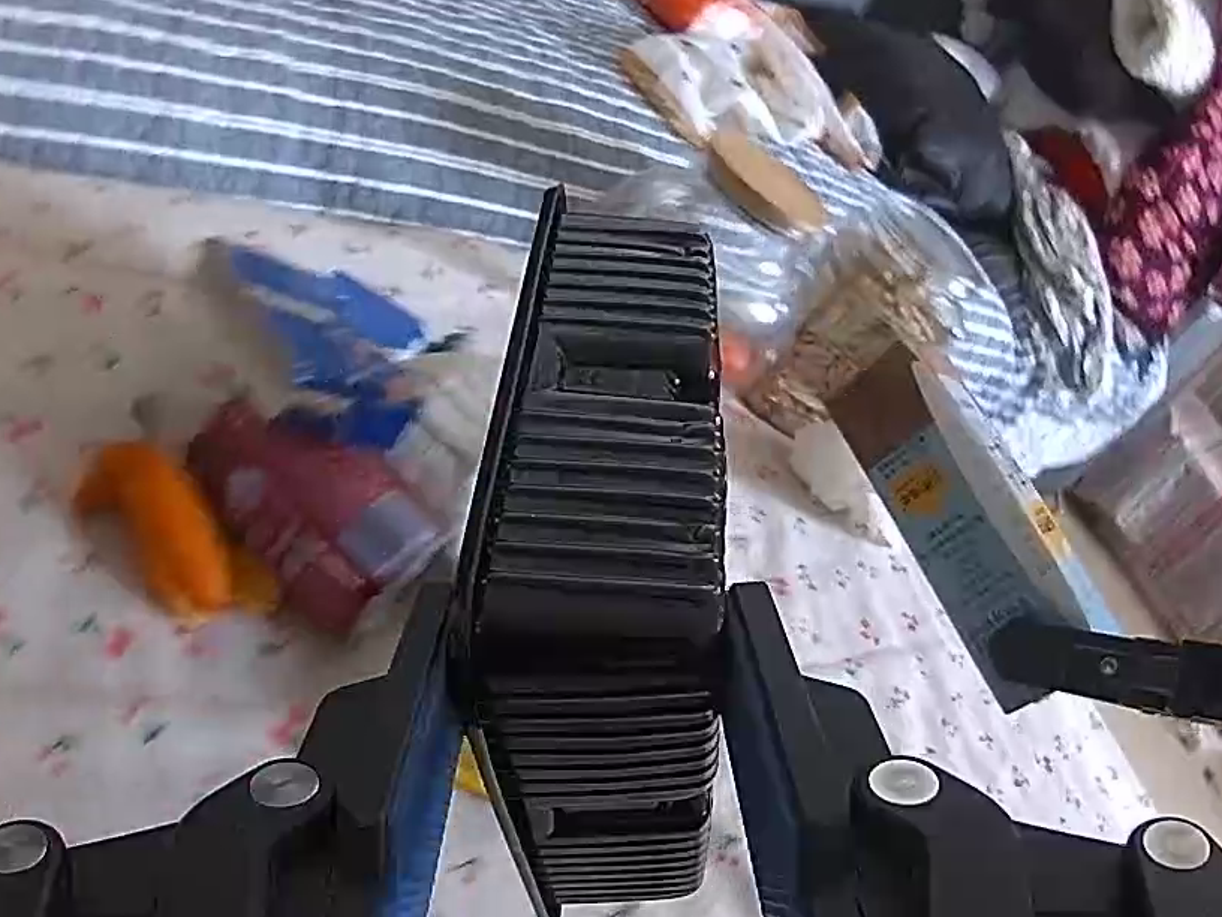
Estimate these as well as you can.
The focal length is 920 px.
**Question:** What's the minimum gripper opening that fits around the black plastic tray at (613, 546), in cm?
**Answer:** I'd estimate 3.2 cm.

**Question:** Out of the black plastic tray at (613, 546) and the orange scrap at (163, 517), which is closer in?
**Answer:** Looks like the black plastic tray.

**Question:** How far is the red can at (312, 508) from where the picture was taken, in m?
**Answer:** Estimated at 0.283 m.

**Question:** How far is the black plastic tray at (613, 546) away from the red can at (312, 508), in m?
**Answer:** Straight line: 0.199 m.

